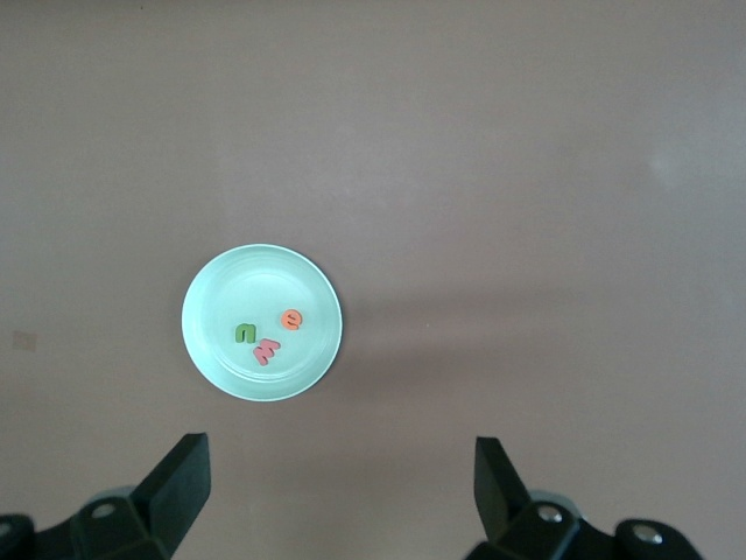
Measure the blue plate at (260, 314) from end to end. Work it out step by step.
Real size ≈ 19.9 cm
Edge pixels: (182, 323), (342, 323)
Size in pixels = 342 - 182 = 160 px
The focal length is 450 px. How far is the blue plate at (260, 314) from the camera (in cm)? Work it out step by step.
Distance = focal length * real size / size in pixels = 450 * 19.9 / 160 = 56.0 cm
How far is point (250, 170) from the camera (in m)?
0.563
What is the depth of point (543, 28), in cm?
54.5
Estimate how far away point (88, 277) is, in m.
0.577
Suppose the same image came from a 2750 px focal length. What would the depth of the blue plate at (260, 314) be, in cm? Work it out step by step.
Distance = focal length * real size / size in pixels = 2750 * 19.9 / 160 = 342.0 cm
